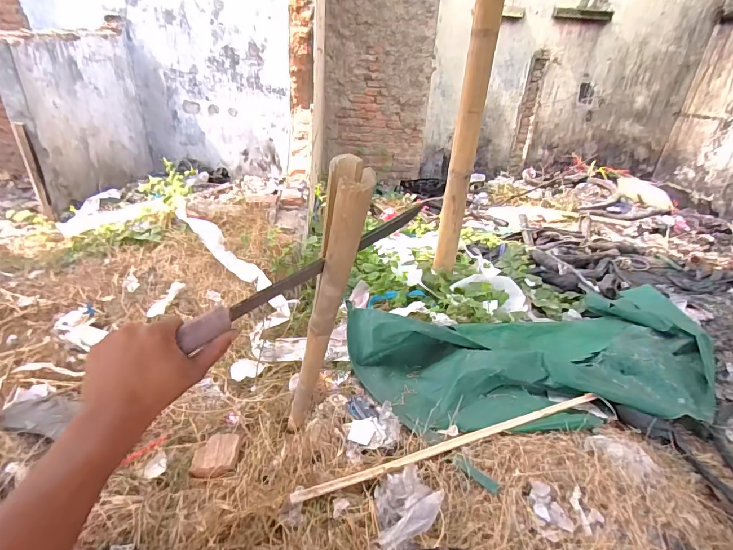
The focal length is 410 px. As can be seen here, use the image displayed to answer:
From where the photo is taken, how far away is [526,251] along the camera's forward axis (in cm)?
207.4

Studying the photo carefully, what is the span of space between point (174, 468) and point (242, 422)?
186mm

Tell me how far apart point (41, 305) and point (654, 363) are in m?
2.130

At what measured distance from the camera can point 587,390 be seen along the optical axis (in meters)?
1.207

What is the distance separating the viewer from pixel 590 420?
1.091 m

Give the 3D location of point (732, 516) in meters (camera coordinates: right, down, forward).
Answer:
(0.833, 0.550, 0.934)

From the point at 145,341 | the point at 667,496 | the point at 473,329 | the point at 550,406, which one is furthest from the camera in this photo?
the point at 473,329

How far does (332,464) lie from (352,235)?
740mm

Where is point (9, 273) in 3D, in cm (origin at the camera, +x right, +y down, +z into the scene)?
(-148.2, -0.6, 170.2)

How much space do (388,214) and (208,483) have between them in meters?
2.062

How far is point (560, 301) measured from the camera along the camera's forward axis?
176.7cm

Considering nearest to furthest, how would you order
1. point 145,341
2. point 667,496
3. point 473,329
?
point 145,341 → point 667,496 → point 473,329

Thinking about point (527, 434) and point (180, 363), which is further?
point (527, 434)

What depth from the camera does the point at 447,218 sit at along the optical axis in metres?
1.672

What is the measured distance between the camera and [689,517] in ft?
2.987

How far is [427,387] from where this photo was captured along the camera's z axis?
1.202m

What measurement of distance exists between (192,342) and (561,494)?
89.1 centimetres

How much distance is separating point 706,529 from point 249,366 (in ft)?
3.921

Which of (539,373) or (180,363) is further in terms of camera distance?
(539,373)

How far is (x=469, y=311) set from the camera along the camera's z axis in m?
1.539

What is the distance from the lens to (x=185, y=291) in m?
1.490

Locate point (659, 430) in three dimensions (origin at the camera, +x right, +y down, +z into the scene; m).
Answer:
(0.797, 0.424, 1.117)

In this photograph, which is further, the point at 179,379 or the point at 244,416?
the point at 244,416
